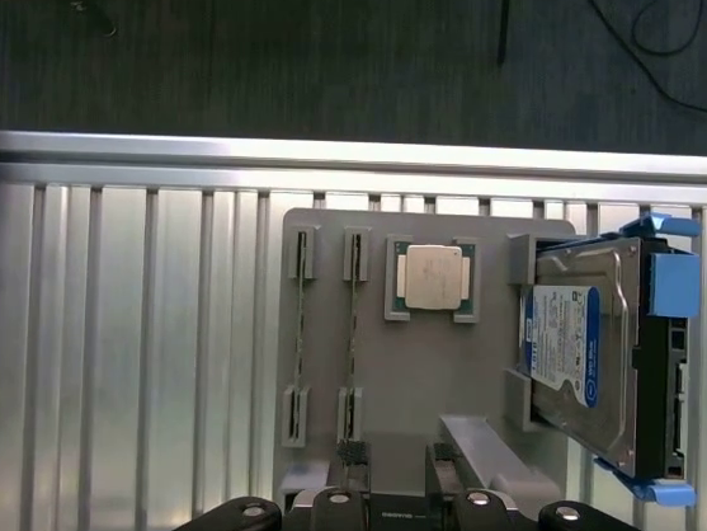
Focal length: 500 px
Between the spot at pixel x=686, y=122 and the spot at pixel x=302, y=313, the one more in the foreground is the spot at pixel x=302, y=313.
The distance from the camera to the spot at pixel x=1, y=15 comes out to 1.23 m.
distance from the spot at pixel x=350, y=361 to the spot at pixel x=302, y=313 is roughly 0.05 m
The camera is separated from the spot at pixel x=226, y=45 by 1.22 m.
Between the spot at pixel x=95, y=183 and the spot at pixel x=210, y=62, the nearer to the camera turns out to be the spot at pixel x=95, y=183.
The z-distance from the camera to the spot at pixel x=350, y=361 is 0.34 m.
